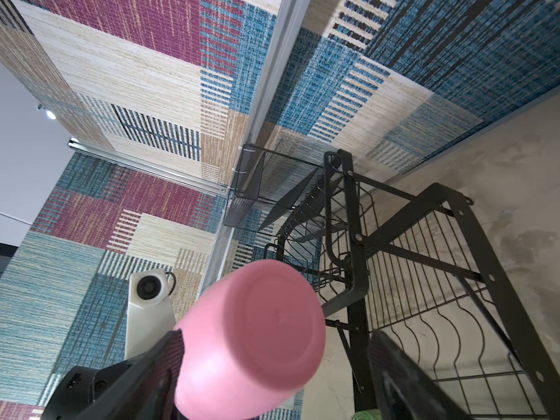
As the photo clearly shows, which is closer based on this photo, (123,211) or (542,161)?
(542,161)

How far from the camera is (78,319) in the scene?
682 mm

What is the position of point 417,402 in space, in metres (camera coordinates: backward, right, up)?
(-0.065, 0.037, -0.049)

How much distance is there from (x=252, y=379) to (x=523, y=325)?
12.99 inches

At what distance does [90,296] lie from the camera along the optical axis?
70.6cm

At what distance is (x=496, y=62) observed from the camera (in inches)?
13.45

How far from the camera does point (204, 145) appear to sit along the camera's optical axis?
0.668 meters

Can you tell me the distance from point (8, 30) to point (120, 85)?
0.597 feet

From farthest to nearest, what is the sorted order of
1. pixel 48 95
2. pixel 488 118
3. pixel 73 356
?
pixel 73 356 → pixel 48 95 → pixel 488 118

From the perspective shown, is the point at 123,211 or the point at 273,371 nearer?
the point at 273,371

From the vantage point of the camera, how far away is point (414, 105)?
43.4 centimetres

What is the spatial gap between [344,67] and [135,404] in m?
0.456

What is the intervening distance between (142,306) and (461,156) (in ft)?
1.788

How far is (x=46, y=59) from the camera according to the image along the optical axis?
1.530ft

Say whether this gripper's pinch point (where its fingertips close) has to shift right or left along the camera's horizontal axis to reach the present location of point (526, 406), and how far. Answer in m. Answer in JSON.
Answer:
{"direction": "right", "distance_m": 0.270}

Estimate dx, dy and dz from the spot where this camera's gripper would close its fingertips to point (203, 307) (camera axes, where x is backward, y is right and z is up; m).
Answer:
(-0.029, -0.037, 0.002)

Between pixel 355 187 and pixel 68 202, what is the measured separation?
0.901 meters

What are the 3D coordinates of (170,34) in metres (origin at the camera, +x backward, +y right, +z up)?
(-0.383, -0.181, 0.273)

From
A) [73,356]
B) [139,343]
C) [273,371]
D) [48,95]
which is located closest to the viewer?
[273,371]

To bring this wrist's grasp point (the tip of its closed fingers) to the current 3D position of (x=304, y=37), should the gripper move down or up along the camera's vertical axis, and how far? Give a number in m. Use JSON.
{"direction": "up", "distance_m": 0.300}

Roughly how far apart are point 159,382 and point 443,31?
0.457m

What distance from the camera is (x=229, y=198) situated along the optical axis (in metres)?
0.874

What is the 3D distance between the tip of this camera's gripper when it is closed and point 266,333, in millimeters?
15

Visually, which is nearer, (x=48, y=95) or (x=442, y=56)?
(x=442, y=56)

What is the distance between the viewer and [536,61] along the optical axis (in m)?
0.331

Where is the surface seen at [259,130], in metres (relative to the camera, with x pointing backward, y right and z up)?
(-0.476, -0.043, 0.152)

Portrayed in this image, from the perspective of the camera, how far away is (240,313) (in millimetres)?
109
